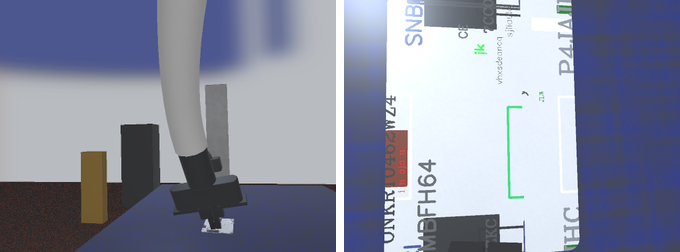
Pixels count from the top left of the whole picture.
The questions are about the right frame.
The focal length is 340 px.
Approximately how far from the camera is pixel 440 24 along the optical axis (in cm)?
9.9

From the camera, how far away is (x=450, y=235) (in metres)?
0.09

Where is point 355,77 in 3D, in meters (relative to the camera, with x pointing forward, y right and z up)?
(0.095, -0.043, 0.013)

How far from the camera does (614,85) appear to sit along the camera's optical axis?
0.349ft

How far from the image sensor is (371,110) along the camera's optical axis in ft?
0.31

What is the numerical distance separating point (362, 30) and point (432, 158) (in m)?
0.04

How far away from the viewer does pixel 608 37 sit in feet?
0.35

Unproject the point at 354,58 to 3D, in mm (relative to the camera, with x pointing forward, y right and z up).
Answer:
(95, -43, 19)

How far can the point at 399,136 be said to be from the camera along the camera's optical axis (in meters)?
0.10

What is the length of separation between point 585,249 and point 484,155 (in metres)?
0.04

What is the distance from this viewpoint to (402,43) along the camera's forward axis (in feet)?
0.32

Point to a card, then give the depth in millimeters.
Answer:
(480, 125), 98 millimeters

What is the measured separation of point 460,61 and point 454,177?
3.3cm

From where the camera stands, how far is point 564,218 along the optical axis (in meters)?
0.10

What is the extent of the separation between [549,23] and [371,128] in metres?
0.06
